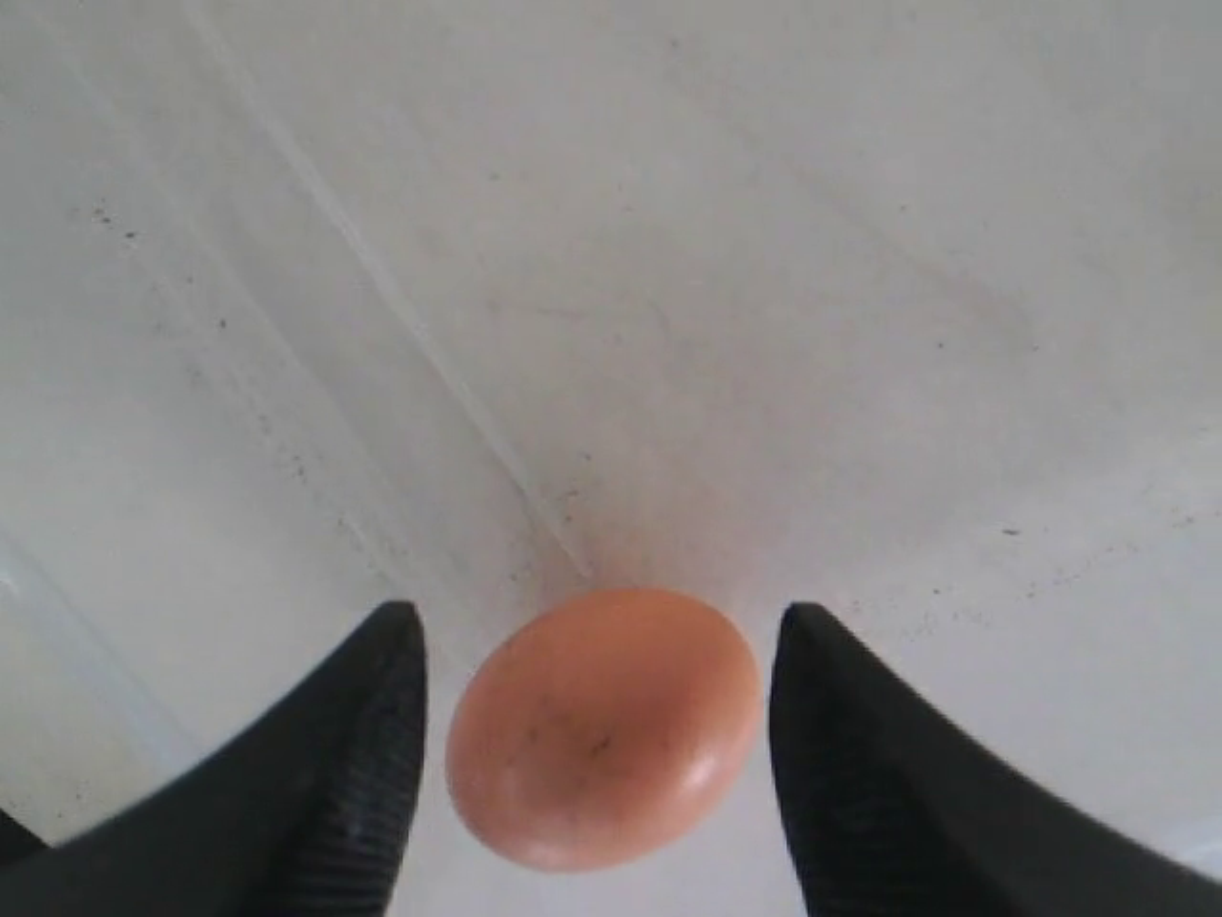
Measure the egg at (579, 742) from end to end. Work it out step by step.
True span ≈ 5.3 cm
Edges: (459, 811), (750, 647)
Apparent span = √((750 - 459)² + (811 - 647)²) = 334 px
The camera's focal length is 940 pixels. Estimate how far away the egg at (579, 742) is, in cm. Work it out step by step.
Depth = focal length · true span / apparent span = 940 · 5.3 / 334 = 14.9 cm
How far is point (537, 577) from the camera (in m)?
0.177
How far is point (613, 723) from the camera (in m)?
0.140
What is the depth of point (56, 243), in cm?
17.1
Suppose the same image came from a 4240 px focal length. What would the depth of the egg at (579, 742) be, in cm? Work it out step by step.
Depth = focal length · true span / apparent span = 4240 · 5.3 / 334 = 67.3 cm
